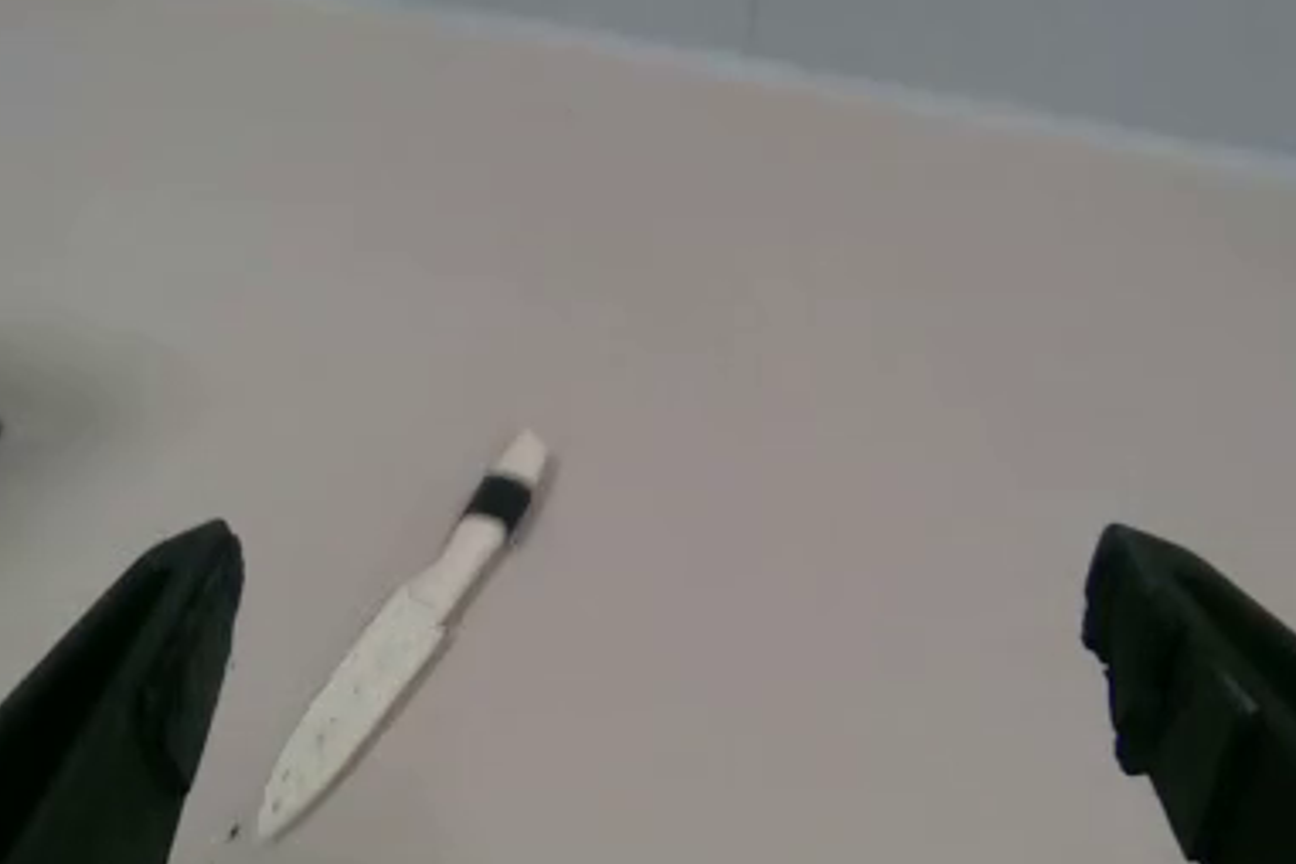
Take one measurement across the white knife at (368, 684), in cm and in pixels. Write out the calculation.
Real size: about 18.9 cm
Edge pixels: (258, 832), (545, 449)
Apparent size = sqrt((545 - 258)^2 + (832 - 449)^2) = 479 px
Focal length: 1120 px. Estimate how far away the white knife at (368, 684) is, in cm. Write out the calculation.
Depth = focal length * real size / apparent size = 1120 * 18.9 / 479 = 44.2 cm
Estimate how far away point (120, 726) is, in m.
0.09
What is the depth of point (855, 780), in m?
0.39
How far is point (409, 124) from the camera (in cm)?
59.3
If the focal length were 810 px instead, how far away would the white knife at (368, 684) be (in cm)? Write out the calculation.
Depth = focal length * real size / apparent size = 810 * 18.9 / 479 = 32.0 cm
